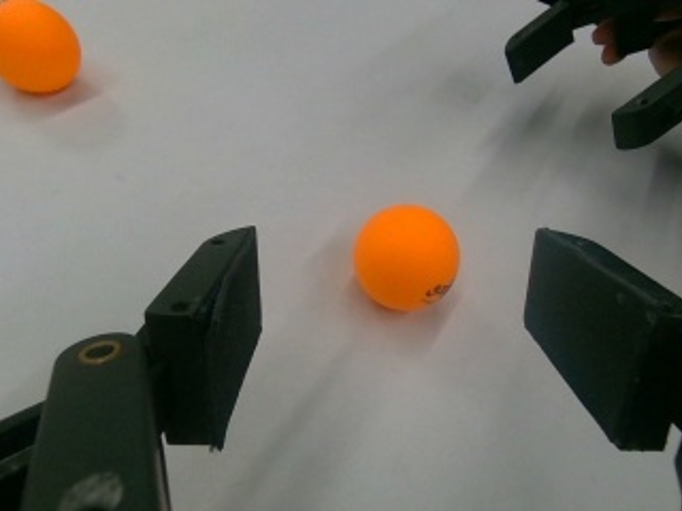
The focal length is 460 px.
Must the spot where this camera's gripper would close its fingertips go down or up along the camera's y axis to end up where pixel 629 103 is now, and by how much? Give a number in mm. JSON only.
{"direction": "up", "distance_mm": 65}

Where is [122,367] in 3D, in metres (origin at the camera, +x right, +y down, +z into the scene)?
(-0.031, 0.016, 0.067)

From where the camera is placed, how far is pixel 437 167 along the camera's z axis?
0.810 feet

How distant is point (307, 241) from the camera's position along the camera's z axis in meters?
0.199

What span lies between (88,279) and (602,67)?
1.253ft

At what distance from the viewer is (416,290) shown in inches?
6.40

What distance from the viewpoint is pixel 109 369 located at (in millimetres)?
67

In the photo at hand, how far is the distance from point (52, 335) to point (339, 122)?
0.171 m

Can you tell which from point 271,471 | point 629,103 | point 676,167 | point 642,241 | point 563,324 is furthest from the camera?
point 676,167

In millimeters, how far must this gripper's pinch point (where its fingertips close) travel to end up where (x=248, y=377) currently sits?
75

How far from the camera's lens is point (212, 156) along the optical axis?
0.220m

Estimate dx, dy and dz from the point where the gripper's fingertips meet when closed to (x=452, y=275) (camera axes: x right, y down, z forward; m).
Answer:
(0.029, 0.005, 0.055)

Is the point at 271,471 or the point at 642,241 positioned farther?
the point at 642,241

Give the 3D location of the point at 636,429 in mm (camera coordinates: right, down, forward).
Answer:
(48, 29, 75)

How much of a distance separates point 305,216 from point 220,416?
13.7cm

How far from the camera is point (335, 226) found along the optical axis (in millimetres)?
207

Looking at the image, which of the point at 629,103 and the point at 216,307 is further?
the point at 629,103

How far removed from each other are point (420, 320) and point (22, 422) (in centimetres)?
14.3

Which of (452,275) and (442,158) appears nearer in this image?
(452,275)

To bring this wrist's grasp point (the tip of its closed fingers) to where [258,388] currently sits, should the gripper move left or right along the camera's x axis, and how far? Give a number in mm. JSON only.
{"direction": "left", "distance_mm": 39}

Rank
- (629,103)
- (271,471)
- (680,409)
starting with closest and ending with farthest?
(680,409), (271,471), (629,103)

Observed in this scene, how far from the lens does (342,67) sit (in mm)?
289

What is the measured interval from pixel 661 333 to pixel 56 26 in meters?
0.252

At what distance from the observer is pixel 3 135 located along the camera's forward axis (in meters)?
0.205

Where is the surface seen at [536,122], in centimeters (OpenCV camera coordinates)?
(12.4, -8.5, 29.1)

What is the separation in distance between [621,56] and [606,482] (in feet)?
0.720

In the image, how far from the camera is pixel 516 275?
210mm
